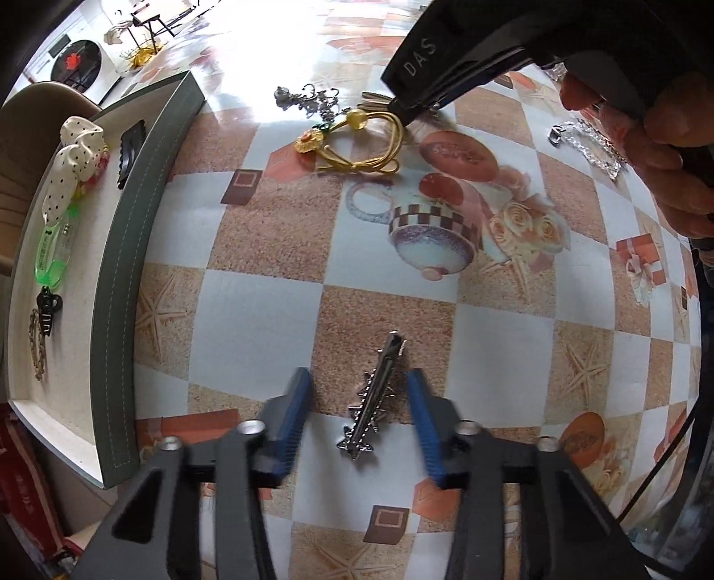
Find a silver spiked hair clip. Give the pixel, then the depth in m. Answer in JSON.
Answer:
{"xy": [373, 397], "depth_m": 0.119}

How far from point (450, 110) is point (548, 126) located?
3.90 inches

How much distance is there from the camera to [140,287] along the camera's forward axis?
0.425ft

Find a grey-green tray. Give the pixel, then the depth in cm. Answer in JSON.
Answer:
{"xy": [134, 223], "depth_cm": 11.8}

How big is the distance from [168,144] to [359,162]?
0.136 meters

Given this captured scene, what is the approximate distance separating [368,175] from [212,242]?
0.313 feet

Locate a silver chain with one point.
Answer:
(589,143)

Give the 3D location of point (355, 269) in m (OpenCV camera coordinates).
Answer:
(-0.002, -0.017, 0.133)

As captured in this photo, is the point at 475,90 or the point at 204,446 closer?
the point at 204,446

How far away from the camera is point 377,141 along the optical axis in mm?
147

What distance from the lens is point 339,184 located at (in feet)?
0.464

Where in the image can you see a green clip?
(54, 250)

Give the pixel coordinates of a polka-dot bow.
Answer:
(76,152)

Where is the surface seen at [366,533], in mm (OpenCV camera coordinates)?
(3, 121, 109)

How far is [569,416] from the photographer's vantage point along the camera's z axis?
12.3 centimetres

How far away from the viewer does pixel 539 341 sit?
0.426ft

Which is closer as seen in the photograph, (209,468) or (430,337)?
(209,468)

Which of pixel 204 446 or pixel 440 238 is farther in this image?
pixel 440 238

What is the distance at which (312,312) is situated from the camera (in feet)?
0.426

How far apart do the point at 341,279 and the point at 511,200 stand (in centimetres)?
11.5

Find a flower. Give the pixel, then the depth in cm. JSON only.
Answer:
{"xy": [357, 147], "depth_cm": 14.6}

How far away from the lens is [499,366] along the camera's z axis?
0.128 meters

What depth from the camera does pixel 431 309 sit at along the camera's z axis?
13.1 cm
